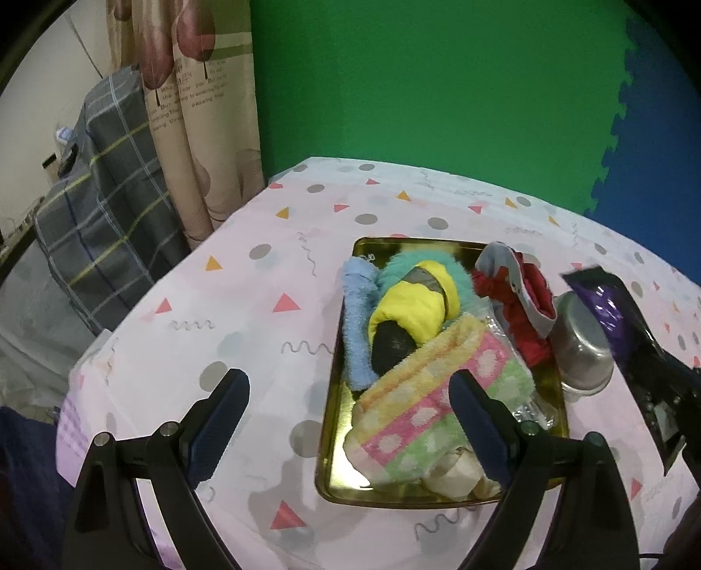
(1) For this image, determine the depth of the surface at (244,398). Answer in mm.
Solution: 102 mm
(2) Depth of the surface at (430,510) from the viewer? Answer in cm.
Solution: 14.7 cm
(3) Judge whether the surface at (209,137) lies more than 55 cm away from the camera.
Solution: no
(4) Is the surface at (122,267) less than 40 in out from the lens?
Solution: yes
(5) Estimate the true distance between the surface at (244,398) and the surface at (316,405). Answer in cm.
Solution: 11.9 cm
